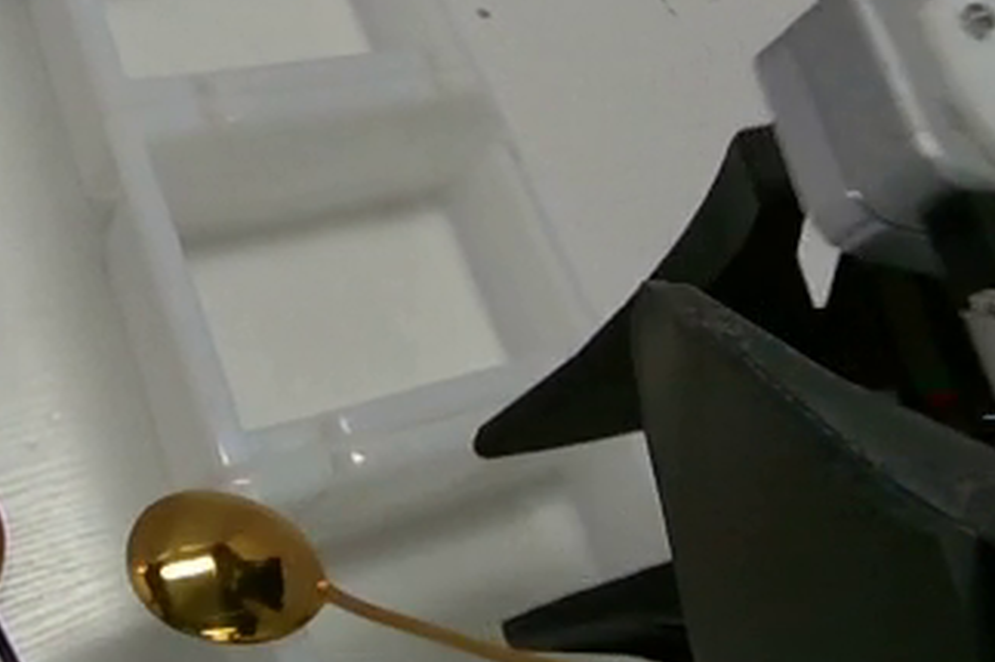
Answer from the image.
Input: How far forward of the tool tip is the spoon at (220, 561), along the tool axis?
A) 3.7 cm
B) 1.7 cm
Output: A) 3.7 cm
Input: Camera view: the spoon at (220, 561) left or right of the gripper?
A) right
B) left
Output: B) left
